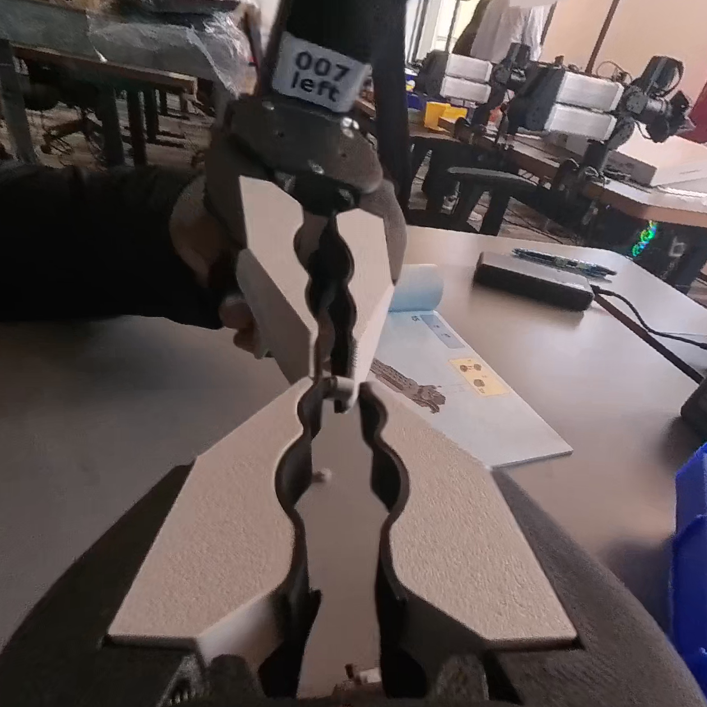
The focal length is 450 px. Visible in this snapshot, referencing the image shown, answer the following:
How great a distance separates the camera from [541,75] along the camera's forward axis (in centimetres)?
118.6

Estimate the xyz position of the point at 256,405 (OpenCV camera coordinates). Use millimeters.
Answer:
(-63, 37, 287)

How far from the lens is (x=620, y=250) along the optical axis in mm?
1384

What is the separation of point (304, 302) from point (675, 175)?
1647 mm

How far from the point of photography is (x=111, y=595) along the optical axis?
6.3cm

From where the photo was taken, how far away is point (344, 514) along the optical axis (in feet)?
0.735

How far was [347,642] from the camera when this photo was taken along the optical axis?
0.168 meters

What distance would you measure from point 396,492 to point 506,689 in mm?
45

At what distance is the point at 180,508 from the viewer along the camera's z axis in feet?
0.265

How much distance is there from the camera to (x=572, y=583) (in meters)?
0.068

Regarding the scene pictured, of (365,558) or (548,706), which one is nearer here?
(548,706)

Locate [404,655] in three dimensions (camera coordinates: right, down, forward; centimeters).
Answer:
(2.0, 12.2, 16.3)

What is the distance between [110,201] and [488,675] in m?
0.333

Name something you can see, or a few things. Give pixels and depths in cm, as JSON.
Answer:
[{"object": "black box", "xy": [531, 284], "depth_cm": 52.8}, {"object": "instruction booklet", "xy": [449, 401], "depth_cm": 32.6}]

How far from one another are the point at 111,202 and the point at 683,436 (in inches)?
17.32

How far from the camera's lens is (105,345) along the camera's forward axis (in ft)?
1.024
